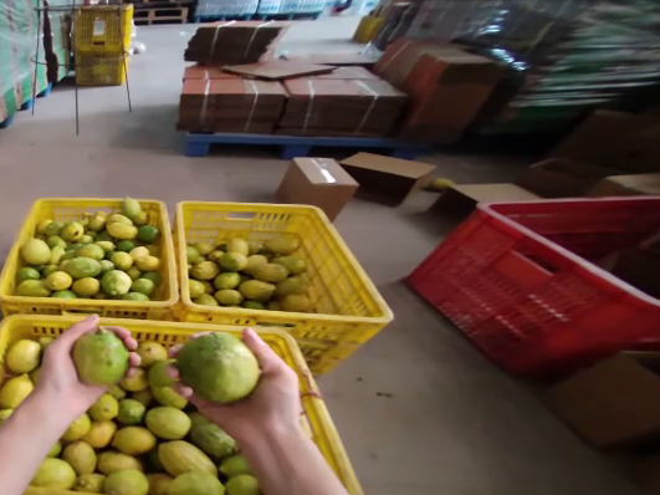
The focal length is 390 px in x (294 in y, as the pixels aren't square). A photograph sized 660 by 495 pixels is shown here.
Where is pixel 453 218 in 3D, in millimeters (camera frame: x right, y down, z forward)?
(377, -129, 1999)

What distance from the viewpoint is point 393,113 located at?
7.138 feet

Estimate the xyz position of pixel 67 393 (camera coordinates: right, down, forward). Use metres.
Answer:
(-0.181, 0.160, 0.271)

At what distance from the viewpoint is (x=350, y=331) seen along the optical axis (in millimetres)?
886

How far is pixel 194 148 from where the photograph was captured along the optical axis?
1.85 m

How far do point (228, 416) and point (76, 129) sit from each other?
220.0 centimetres

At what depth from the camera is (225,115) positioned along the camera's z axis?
185.5cm

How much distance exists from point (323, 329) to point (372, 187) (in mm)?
1227

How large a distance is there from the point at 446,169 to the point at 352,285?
1.62 metres

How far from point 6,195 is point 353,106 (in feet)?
4.94

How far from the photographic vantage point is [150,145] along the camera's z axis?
193.3 centimetres

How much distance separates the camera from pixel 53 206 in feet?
2.92

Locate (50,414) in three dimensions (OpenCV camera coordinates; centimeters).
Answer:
(-18.7, 17.8, 25.3)

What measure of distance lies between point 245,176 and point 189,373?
5.461 ft

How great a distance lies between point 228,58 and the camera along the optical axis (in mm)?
2321

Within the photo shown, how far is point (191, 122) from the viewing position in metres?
1.80

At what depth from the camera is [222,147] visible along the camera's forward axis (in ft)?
6.42

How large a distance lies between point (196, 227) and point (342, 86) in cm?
129.9
